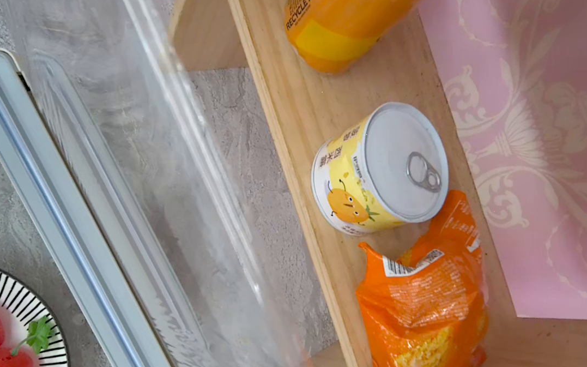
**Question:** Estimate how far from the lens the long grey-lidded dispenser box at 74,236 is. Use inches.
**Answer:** ~13.2 inches

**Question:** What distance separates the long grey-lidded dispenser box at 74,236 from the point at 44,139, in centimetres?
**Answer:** ~8.4 centimetres

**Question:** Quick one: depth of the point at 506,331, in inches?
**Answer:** ~12.6 inches

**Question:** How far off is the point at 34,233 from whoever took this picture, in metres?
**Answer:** ~0.369 metres

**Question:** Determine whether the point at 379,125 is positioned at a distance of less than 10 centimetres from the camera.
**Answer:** no

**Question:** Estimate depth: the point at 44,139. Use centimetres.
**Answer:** ~34.7 centimetres

